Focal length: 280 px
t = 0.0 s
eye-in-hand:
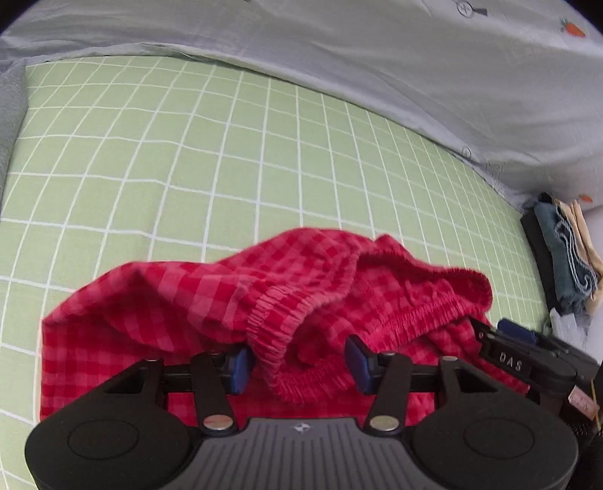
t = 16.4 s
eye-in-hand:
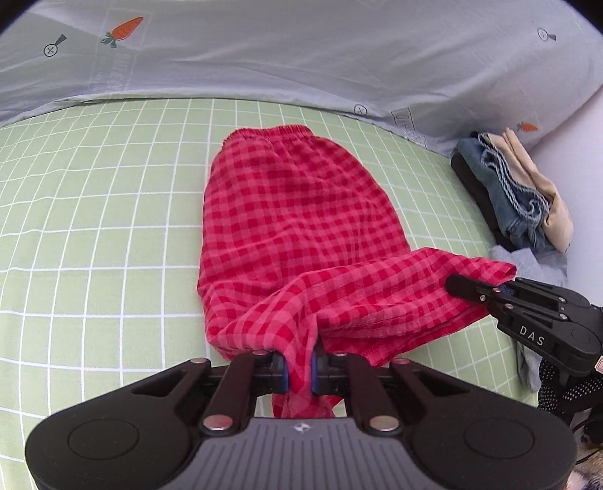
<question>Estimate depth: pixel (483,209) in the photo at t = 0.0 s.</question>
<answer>Maybe 41.0 cm.</answer>
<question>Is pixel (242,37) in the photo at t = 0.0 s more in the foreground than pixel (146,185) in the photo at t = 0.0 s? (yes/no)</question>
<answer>No</answer>
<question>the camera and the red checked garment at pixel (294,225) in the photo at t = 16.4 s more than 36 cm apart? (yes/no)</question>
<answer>No</answer>
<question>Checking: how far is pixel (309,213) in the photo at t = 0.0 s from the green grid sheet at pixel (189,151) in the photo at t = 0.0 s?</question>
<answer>About 12.2 cm apart.</answer>
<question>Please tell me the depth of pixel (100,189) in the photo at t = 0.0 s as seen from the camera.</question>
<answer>17.1 cm.</answer>
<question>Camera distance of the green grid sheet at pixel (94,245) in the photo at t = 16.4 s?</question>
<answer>That's 22.1 cm.</answer>
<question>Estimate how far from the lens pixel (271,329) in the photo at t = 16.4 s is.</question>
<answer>It's roughly 13.1 cm from the lens.</answer>
